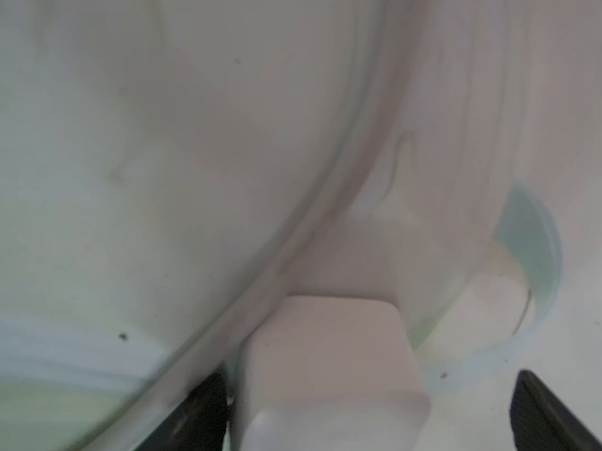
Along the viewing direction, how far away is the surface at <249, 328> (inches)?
3.8 in

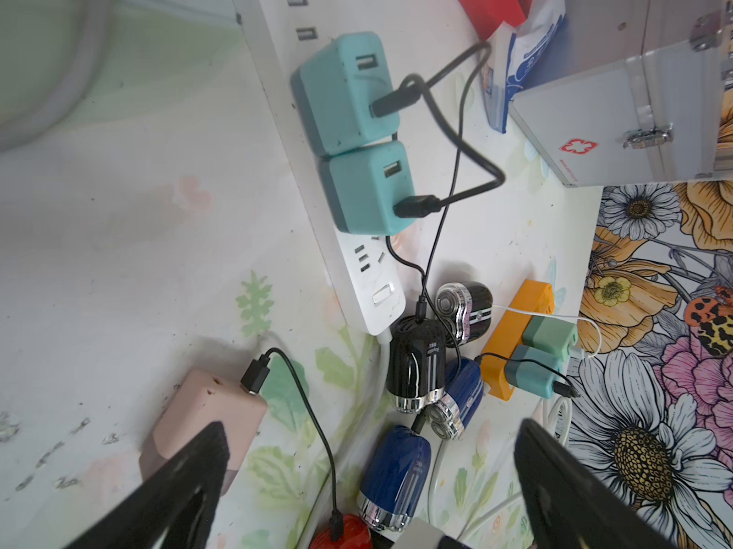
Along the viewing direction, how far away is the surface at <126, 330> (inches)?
5.8 in

